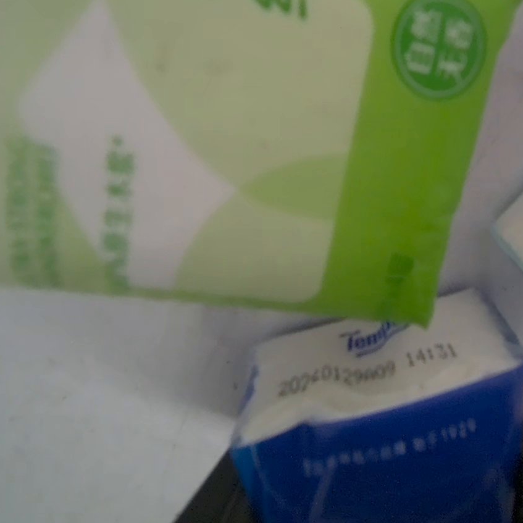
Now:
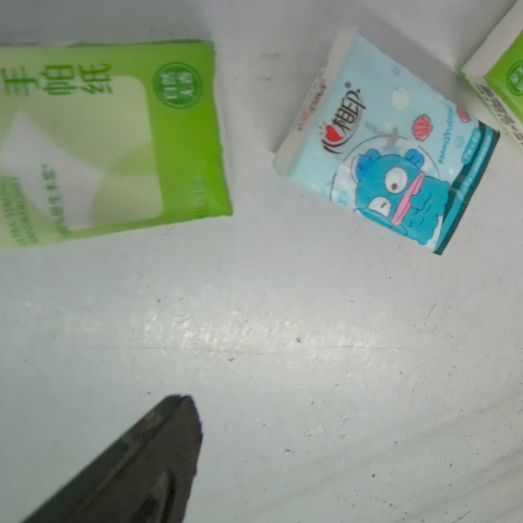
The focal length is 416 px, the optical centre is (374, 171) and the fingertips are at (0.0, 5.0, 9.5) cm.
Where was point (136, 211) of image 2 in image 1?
[268, 283]
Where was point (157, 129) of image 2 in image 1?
[368, 130]
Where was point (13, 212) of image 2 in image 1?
[27, 220]
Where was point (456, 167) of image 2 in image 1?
out of view
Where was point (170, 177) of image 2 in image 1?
[354, 235]
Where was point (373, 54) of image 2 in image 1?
out of view
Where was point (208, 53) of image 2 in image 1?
out of view
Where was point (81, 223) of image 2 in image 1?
[156, 278]
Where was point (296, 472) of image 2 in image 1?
out of view
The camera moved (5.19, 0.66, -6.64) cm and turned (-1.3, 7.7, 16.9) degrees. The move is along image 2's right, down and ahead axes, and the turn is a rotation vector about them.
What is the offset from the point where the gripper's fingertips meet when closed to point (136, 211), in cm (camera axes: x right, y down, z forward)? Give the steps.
Same point in image 1: (268, 283)
Lens distortion: small
Corrected for the turn = (268, 283) rotated by (1.3, -7.7, -16.9) degrees = (246, 312)
Parallax in x = 246 − 136 = 110 px
Pixels from centre = 246 − 374 = -128 px
Depth = (focal length × move right − pixels from centre × move ahead) / parallax = (416 × 5.19 − (-128) × (-6.64)) / 110 = (2159.04 − 849.92) / 110 = 1309.12 / 110 = 11.9 cm
Right of the camera = (x − centre x) × depth / focal length = (136 − 374) × 11.9 / 416 = -6.8 cm
Down from the camera = (y − centre y) × depth / focal length = (211 − 171) × 11.9 / 416 = 1.1 cm
Offset = (right, down, depth) − fingertips = (-6.8, 1.1, 11.9) − (0.0, 5.0, 9.5) = (-6.8, -3.9, 2.4) cm
Would closing now pinch that exact spot? no
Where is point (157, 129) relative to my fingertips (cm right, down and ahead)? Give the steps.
Same point in image 1: (368, 130)
Lens distortion: small
Corrected for the turn = (368, 130) rotated by (1.3, -7.7, -16.9) degrees = (299, 132)
Parallax in x = 299 − 157 = 142 px
Pixels from centre = 299 − 374 = -75 px
Depth = (focal length × move right − pixels from centre × move ahead) / parallax = (416 × 5.19 − (-75) × (-6.64)) / 142 = (2159.04 − 498) / 142 = 1661.04 / 142 = 11.7 cm
Right of the camera = (x − centre x) × depth / focal length = (157 − 374) × 11.7 / 416 = -6.1 cm
Down from the camera = (y − centre y) × depth / focal length = (129 − 171) × 11.7 / 416 = -1.2 cm
Offset = (right, down, depth) − fingertips = (-6.1, -1.2, 11.7) − (0.0, 5.0, 9.5) = (-6.1, -6.2, 2.2) cm
Would closing now pinch that exact spot? no
